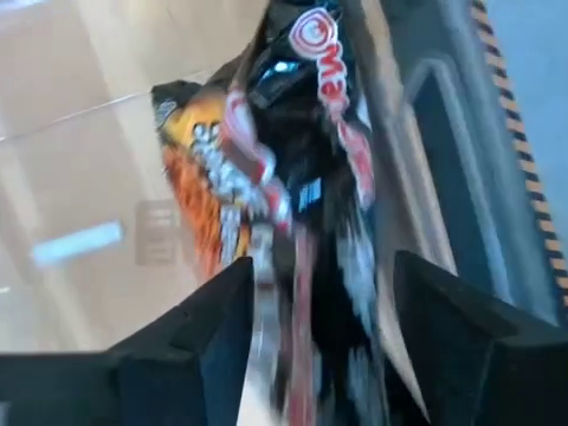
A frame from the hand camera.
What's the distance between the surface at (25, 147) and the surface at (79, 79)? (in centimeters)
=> 4.0 centimeters
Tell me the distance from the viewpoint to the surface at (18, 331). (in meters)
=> 0.181 meters
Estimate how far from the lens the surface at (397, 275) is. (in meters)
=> 0.098 meters
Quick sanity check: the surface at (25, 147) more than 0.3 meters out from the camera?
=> no
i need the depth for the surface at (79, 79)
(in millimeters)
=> 175 millimeters
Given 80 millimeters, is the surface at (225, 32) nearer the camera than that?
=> no
